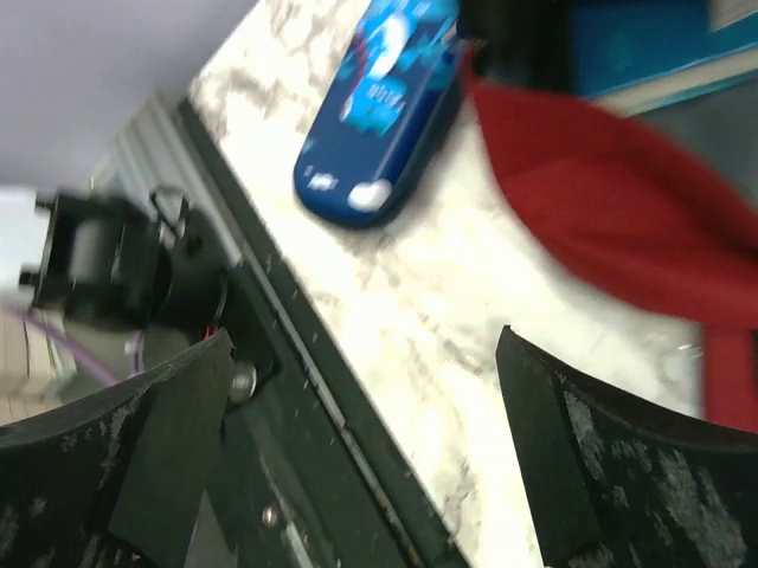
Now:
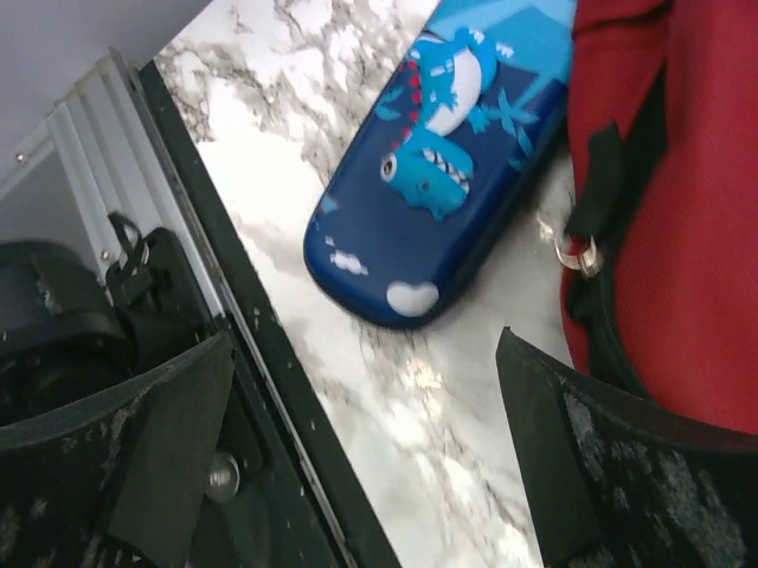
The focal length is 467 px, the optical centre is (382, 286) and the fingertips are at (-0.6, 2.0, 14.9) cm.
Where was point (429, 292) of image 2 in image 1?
[379, 188]
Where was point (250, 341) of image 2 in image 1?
[265, 283]
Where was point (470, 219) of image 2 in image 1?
[403, 129]
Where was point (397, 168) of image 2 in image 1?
[350, 109]
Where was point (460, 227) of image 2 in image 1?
[396, 136]
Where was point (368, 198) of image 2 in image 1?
[333, 134]
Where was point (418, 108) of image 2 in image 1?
[363, 64]
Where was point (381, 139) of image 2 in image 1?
[339, 92]
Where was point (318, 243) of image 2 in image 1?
[302, 172]
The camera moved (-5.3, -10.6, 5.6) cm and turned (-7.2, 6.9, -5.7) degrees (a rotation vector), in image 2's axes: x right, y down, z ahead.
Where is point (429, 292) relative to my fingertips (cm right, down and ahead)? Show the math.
Match in image 1: (379, 188)
Lens distortion: small
Corrected for the turn = (379, 188) rotated by (7.2, -6.9, 5.7) degrees = (335, 121)
Parallax in y = 121 - 292 = -171 px
Pixels from centre = 121 - 286 = -165 px
Depth = (focal length × move down - pixels from centre × move ahead) / parallax = (467 × (-10.6) - (-165) × 5.6) / (-171) = (-4950.2 - (-924)) / (-171) = -4026.2 / (-171) = 23.5 cm
Right of the camera = (x - centre x) × depth / focal length = (429 - 382) × 23.5 / 467 = 2.4 cm
Down from the camera = (y - centre y) × depth / focal length = (292 - 286) × 23.5 / 467 = 0.3 cm
Offset = (right, down, depth) - fingertips = (2.4, 0.3, 23.5) - (-0.6, 2.0, 14.9) = (3.0, -1.7, 8.6) cm
Between the fingers? no
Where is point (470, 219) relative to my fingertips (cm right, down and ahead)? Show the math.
Match in image 1: (403, 129)
Lens distortion: small
Corrected for the turn = (403, 129) rotated by (7.2, -6.9, 5.7) degrees = (366, 61)
Parallax in y = 61 - 219 = -158 px
Pixels from centre = 61 - 286 = -225 px
Depth = (focal length × move down - pixels from centre × move ahead) / parallax = (467 × (-10.6) - (-225) × 5.6) / (-158) = (-4950.2 - (-1260)) / (-158) = -3690.2 / (-158) = 23.4 cm
Right of the camera = (x - centre x) × depth / focal length = (470 - 382) × 23.4 / 467 = 4.4 cm
Down from the camera = (y - centre y) × depth / focal length = (219 - 286) × 23.4 / 467 = -3.4 cm
Offset = (right, down, depth) - fingertips = (4.4, -3.4, 23.4) - (-0.6, 2.0, 14.9) = (5.0, -5.4, 8.5) cm
Between the fingers? no
